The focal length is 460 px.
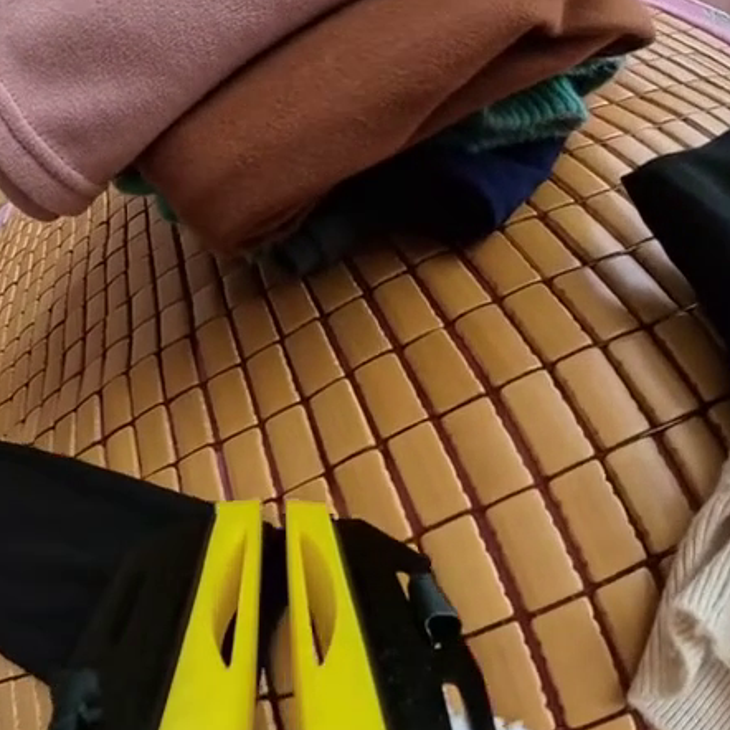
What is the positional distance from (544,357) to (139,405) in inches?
7.74

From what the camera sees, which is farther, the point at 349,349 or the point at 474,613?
the point at 349,349

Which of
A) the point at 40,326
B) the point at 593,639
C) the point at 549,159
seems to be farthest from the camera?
the point at 40,326

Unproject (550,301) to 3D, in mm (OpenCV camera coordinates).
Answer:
(75, -28, 186)

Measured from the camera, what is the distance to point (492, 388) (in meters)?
0.17

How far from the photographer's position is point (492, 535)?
14.1 centimetres

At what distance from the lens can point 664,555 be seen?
0.399ft

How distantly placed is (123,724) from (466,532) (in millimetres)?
120

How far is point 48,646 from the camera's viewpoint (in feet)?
0.52

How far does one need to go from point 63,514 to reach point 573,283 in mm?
267

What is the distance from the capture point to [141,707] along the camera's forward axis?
1.94 inches

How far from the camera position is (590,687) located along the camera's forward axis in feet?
0.35

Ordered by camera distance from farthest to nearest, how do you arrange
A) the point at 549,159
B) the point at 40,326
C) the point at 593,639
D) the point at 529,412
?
the point at 40,326, the point at 549,159, the point at 529,412, the point at 593,639

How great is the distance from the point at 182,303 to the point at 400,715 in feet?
0.83

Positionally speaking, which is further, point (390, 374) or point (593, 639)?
point (390, 374)

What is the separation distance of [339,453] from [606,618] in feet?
0.36

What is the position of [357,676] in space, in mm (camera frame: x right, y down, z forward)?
(0, 48, 61)

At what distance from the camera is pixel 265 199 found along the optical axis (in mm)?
148

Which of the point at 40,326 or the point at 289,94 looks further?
the point at 40,326

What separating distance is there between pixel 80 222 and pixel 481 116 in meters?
0.40

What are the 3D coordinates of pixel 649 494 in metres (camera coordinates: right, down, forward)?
(0.094, 0.035, 0.134)

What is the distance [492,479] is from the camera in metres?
0.15

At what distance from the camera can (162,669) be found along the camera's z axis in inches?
2.24
